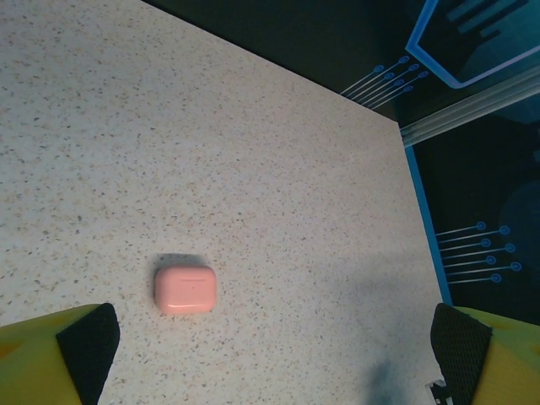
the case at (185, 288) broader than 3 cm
Yes.
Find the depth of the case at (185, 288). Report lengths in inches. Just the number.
11.7
